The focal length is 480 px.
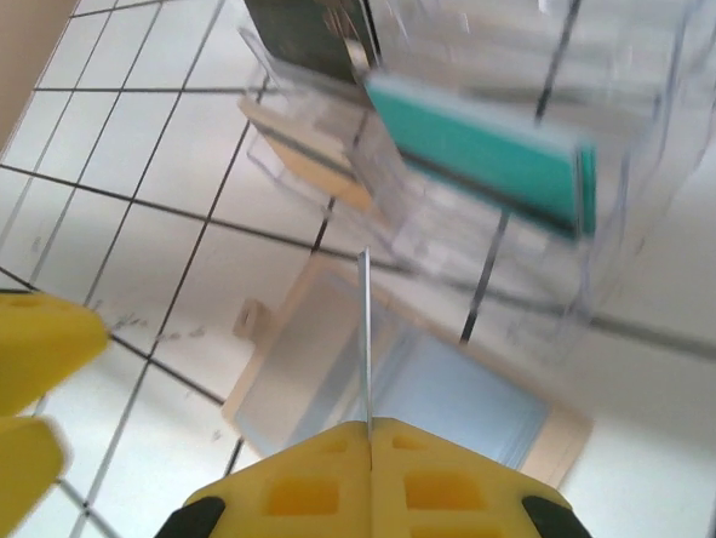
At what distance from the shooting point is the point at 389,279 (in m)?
0.239

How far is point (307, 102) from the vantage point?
31.2 centimetres

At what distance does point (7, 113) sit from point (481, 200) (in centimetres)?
64.1

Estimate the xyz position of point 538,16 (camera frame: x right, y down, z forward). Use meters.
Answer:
(0.092, -0.128, 0.240)

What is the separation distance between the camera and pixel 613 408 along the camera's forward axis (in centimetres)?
17.3

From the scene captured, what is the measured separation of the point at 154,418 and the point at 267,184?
0.531 feet

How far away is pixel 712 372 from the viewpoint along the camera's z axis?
0.162 metres

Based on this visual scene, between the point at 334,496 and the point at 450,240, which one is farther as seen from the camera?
the point at 450,240

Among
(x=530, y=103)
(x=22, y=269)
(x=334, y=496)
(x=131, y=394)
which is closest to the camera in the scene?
(x=334, y=496)

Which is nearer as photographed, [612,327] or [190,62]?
[612,327]

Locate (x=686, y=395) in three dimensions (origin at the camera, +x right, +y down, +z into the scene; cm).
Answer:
(11.4, 4.4, 16.4)

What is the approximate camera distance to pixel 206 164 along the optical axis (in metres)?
0.347

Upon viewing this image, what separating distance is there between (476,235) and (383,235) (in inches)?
1.95

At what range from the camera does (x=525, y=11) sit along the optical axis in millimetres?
245

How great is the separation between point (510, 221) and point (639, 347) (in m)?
0.073

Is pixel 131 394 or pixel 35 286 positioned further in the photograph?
pixel 35 286

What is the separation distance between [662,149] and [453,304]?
10.6 cm

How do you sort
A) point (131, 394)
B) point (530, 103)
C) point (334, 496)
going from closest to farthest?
1. point (334, 496)
2. point (530, 103)
3. point (131, 394)

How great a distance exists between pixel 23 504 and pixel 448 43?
270 millimetres

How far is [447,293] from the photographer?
220 mm

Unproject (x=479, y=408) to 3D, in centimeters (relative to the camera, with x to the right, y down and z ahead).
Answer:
(5.0, 5.8, 19.8)

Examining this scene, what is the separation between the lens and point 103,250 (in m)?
0.383

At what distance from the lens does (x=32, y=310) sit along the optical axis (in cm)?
16.8
